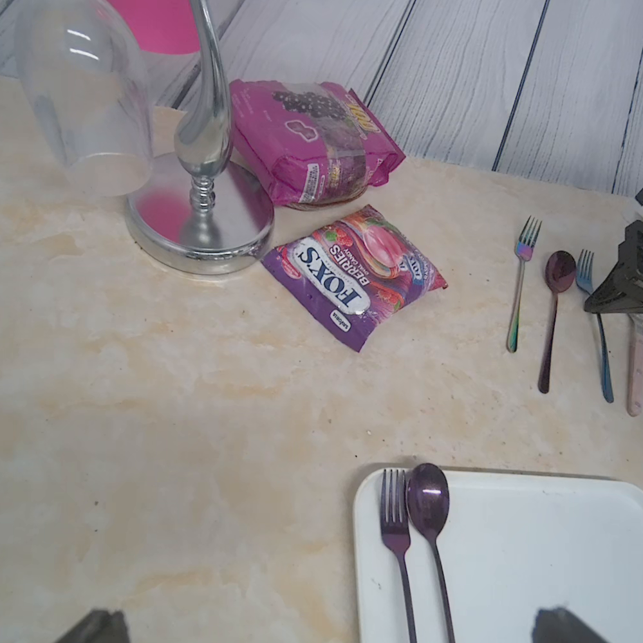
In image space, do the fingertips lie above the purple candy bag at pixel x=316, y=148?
No.

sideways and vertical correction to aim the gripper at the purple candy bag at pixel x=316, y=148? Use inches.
Lining up the fingers on the purple candy bag at pixel x=316, y=148 means moving them 0.2 inches right and 3.0 inches up.

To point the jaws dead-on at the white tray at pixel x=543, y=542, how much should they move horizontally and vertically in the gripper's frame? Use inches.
The in-plane displacement from the gripper axis to the white tray at pixel x=543, y=542 amounts to 7.7 inches right and 7.8 inches down.

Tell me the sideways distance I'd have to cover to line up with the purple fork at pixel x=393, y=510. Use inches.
To line the gripper up with the purple fork at pixel x=393, y=510, it needs to move 2.5 inches right.

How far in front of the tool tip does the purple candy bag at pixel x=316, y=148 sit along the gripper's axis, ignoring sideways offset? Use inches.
Along the tool axis, the purple candy bag at pixel x=316, y=148 sits beyond the tool tip by 15.8 inches.

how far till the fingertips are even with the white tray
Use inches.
The remaining forward travel before the fingers are even with the white tray is 7.8 inches.

